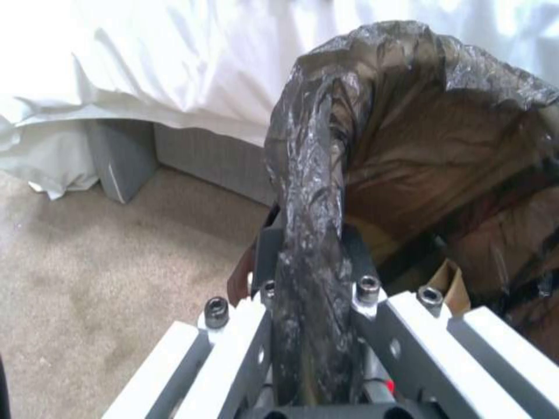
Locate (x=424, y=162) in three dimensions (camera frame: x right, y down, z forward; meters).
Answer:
(0.089, -0.022, 0.173)

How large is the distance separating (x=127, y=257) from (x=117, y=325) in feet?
0.41

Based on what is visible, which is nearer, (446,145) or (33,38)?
(446,145)

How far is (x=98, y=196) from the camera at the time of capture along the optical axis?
710 millimetres

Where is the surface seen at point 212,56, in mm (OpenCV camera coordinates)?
(-88, -153, 371)

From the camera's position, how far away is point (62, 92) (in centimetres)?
45.2

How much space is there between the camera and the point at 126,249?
627mm

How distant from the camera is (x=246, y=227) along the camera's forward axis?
68.3 centimetres

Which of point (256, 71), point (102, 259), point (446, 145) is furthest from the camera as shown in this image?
point (102, 259)

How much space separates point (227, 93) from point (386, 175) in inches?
10.90

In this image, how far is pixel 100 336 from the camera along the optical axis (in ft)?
1.69

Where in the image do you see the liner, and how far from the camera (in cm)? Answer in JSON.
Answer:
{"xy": [419, 145], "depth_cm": 16.5}

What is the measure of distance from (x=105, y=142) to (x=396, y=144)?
2.040ft

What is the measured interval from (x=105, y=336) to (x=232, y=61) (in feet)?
1.43

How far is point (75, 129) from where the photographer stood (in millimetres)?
570

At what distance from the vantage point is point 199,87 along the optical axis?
40.1 cm

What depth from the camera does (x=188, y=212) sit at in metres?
0.70

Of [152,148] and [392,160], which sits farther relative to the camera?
[152,148]
